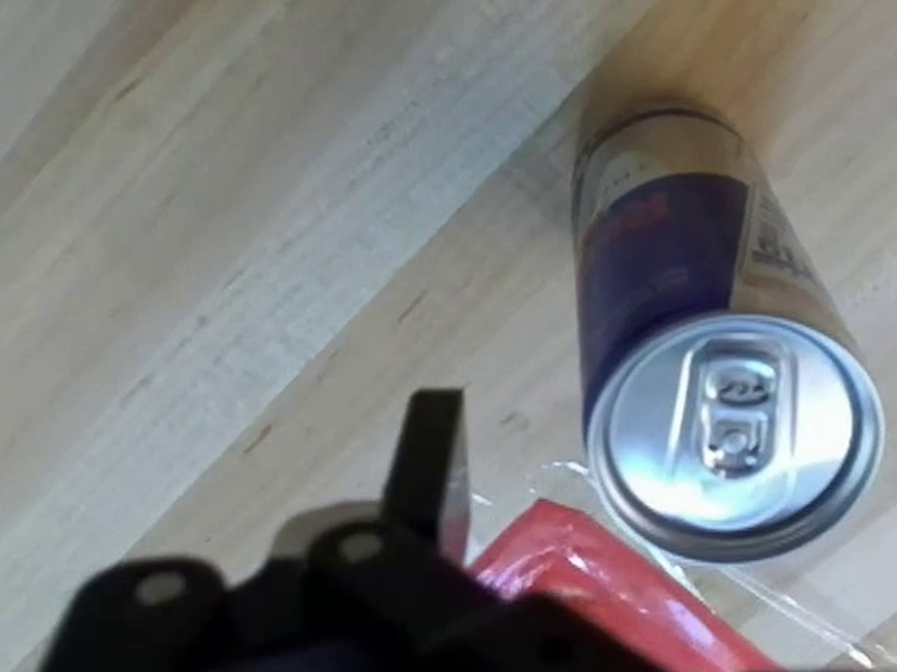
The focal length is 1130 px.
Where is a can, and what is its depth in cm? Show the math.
Position in the image: (728, 396)
Edges: (583, 398), (817, 278)
Apparent size = sqrt((817 - 583)^2 + (398 - 278)^2) = 263 px
Physical size: about 4.8 cm
Distance = focal length * physical size / apparent size = 1130 * 4.8 / 263 = 20.6 cm
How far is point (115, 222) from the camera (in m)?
0.32
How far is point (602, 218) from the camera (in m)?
0.25
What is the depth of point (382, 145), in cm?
31.3
